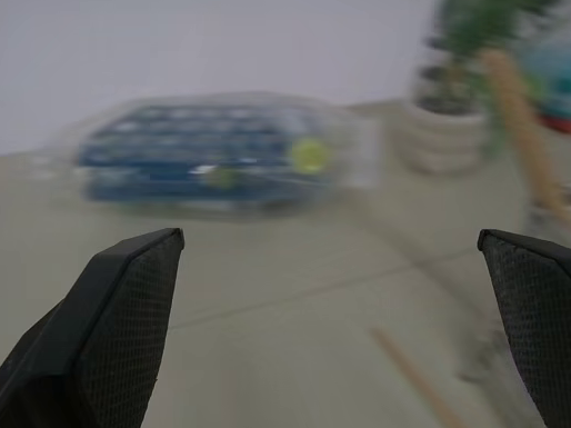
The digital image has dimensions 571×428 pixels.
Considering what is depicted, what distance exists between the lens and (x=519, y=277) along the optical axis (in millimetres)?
87

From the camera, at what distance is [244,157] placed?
1.515 ft

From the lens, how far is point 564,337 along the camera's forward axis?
71mm

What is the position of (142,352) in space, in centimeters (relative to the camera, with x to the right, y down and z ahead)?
(-2.5, 2.5, 7.8)

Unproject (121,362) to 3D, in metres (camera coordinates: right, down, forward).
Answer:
(-0.026, 0.023, 0.069)

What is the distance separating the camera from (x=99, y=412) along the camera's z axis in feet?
0.204

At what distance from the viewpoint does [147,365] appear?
8.0 centimetres

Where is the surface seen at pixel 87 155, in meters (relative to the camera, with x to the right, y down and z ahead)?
(-0.210, -0.063, 0.464)

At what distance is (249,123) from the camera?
0.508m

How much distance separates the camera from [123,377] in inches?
2.74

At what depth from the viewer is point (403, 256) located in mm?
417

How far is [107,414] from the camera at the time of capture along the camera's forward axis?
6.4 cm
